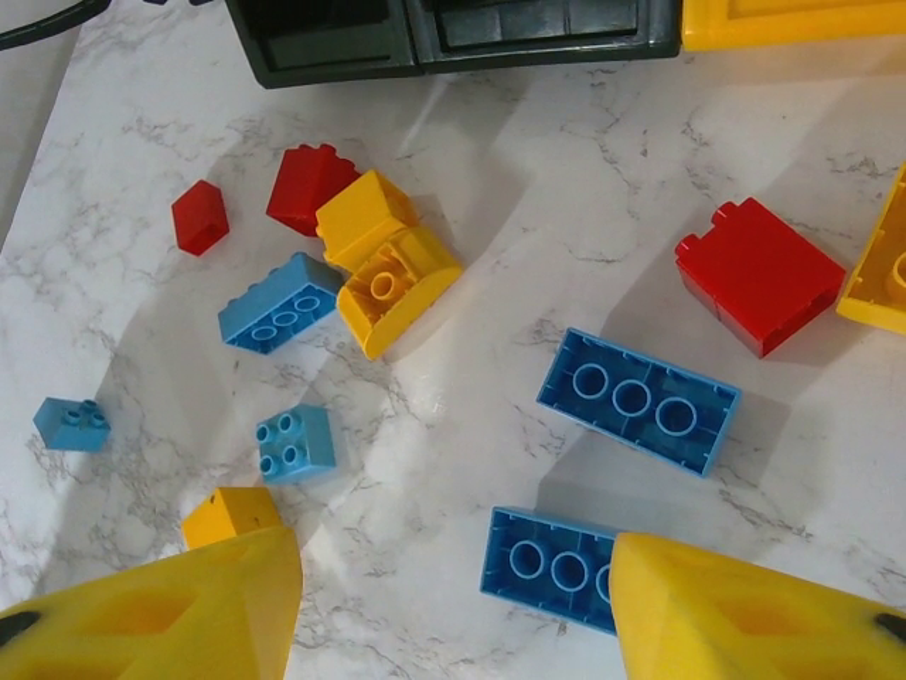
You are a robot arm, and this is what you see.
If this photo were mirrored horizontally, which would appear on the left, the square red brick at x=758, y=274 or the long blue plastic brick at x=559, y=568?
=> the square red brick
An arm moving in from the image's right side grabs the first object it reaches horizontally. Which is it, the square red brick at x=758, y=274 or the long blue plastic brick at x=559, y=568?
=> the square red brick
